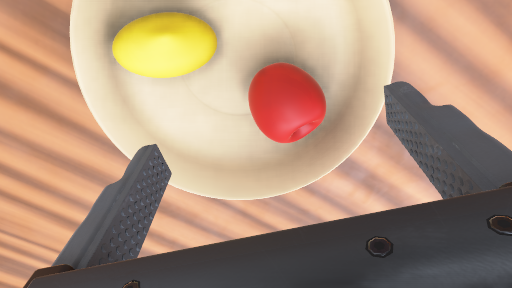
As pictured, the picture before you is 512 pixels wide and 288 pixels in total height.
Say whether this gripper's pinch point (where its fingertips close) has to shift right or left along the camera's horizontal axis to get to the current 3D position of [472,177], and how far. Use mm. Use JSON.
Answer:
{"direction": "right", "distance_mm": 50}

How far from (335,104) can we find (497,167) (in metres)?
0.17

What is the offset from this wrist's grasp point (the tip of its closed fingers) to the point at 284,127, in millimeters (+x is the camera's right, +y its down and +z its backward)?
(13, -6, -58)

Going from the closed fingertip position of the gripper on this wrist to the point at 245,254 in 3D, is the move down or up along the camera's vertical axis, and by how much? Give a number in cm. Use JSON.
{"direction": "down", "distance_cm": 2.8}

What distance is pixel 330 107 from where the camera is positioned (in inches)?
9.87

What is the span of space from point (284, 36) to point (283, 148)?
93mm

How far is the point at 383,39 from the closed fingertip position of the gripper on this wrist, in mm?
105

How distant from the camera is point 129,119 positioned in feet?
0.80

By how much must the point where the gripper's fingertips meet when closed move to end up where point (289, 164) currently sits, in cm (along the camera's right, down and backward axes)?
(2.3, 2.3, -11.3)

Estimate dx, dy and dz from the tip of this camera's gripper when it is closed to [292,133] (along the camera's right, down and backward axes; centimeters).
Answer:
(1.9, -0.2, -6.4)

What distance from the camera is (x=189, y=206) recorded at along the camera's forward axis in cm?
33.5

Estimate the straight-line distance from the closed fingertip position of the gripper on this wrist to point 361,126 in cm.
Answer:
10.5

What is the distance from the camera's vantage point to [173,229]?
354mm

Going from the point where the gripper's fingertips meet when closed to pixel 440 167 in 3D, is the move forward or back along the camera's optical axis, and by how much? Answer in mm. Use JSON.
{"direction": "back", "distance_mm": 54}

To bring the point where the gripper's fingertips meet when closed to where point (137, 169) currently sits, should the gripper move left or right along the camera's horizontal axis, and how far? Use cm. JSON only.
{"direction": "left", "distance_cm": 5.9}

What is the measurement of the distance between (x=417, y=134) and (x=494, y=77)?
0.21 meters

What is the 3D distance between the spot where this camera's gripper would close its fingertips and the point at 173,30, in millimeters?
101

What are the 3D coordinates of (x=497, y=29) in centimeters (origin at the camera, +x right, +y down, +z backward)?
(18.3, -8.7, -23.5)

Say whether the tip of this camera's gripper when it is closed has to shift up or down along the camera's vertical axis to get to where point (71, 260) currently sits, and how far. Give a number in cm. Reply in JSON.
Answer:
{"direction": "down", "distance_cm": 4.1}

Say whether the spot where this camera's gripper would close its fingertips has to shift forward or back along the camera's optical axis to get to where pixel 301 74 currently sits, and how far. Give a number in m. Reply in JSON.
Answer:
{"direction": "forward", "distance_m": 0.061}
